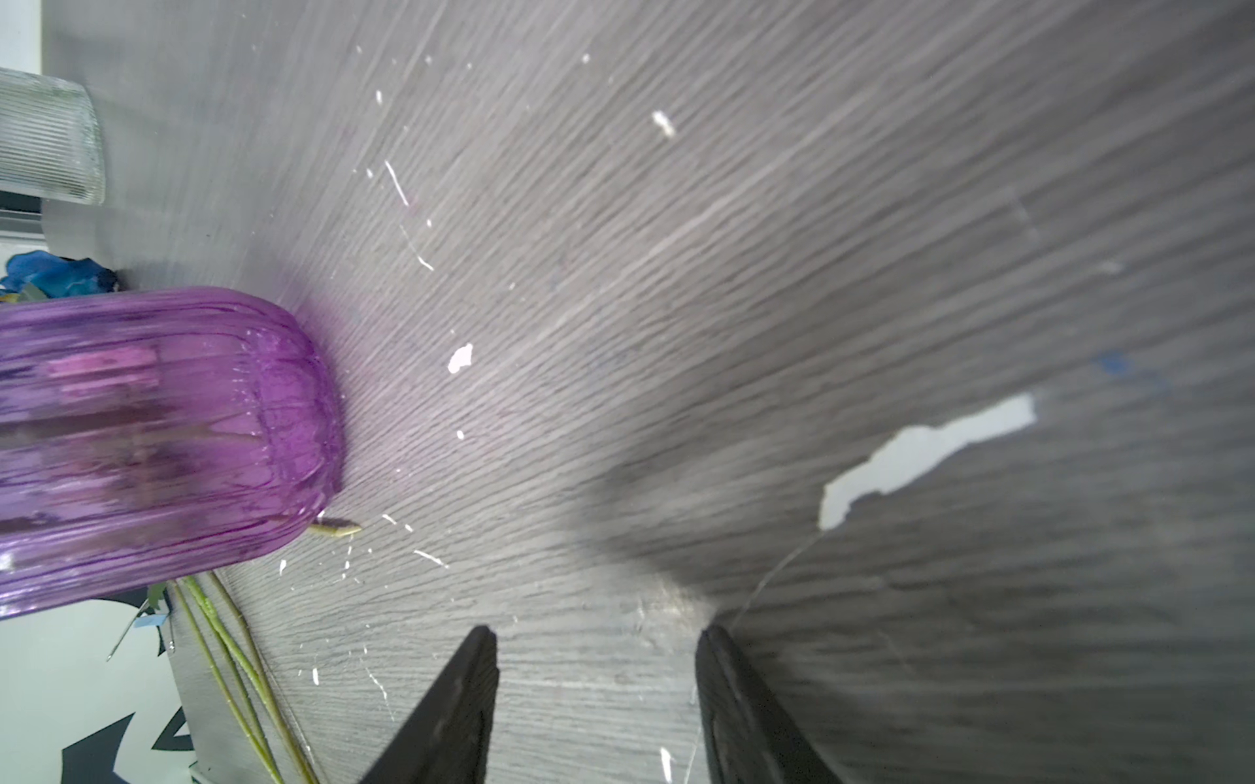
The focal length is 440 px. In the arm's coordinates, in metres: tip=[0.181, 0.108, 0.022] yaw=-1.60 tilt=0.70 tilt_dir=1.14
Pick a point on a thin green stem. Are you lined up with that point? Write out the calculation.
Thin green stem: pixel (268, 760)
Spot straight below the gripper: (637, 604)
Gap right in the image ≈ -0.273 m
Gap up in the image ≈ -0.219 m
Image right, in the arm's axes = (cos(yaw), sin(yaw)) = (cos(-1.60), sin(-1.60)) = (-0.029, -1.000)
Image up, in the arm's axes = (-sin(yaw), cos(yaw)) = (1.000, -0.029)
Move = gap right × image right + gap up × image up = -0.273 × (-0.029, -1.000) + (-0.219) × (1.000, -0.029) = (-0.211, 0.279) m
New position = tip + move = (0.181, 0.108) + (-0.211, 0.279) = (-0.030, 0.387) m
Length of the move = √((-0.211)² + 0.279²) = 0.350 m
Lined up (within 0.02 m)? 0.350 ≥ 0.02, so no
